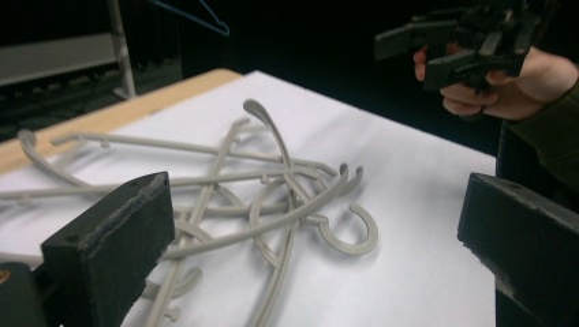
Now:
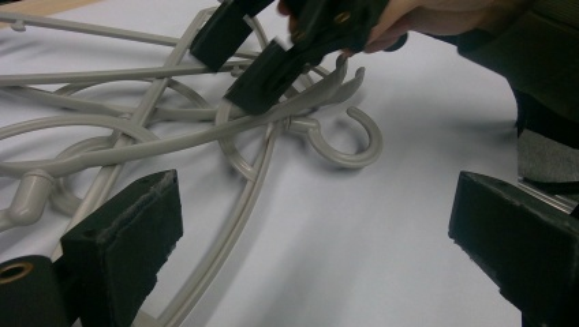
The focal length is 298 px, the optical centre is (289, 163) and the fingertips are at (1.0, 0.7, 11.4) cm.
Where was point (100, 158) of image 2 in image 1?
[169, 253]
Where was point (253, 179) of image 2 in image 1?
[279, 267]
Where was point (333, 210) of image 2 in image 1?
[341, 293]
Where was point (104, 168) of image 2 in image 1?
[173, 261]
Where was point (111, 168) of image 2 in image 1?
[177, 261]
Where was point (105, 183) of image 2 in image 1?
[175, 274]
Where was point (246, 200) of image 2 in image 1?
[274, 286]
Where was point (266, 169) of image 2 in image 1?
[289, 259]
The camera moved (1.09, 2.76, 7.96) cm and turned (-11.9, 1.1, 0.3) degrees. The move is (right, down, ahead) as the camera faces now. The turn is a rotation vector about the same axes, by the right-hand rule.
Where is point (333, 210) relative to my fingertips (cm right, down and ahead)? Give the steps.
Same point in image 1: (341, 293)
Lens distortion: small, but the shift is too small to rely on once the turn is undone
Depth by eye ~ 21.8 cm
Right of the camera = (x - centre x) * depth / focal length = (333 - 289) * 21.8 / 298 = 3.2 cm
Down from the camera = (y - centre y) * depth / focal length = (210 - 163) * 21.8 / 298 = 3.4 cm
From the fingertips = (right, down, depth) - fingertips = (3.2, 3.4, 21.8) - (1.0, 0.7, 11.4) = (2.2, 2.7, 10.4) cm
Between the fingers? no
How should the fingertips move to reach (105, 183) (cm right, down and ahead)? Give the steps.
Same point in image 1: (175, 274)
Lens distortion: small
With the camera's turn undone = (175, 274) rotated by (11.9, -1.1, -0.3) degrees = (175, 209)
Disparity in x = 175 - 105 = 70 px
Pixels from centre = 175 - 289 = -114 px
Depth = (focal length * move right - pixels from centre * move ahead) / disparity = (298 * 1.09 - (-114) * 7.96) / 70 = (324.82 - (-907.44)) / 70 = 1232.26 / 70 = 17.6 cm
Right of the camera = (x - centre x) * depth / focal length = (105 - 289) * 17.6 / 298 = -10.9 cm
Down from the camera = (y - centre y) * depth / focal length = (183 - 163) * 17.6 / 298 = 1.2 cm
From the fingertips = (right, down, depth) - fingertips = (-10.9, 1.2, 17.6) - (1.0, 0.7, 11.4) = (-11.9, 0.5, 6.2) cm
Between the fingers? no
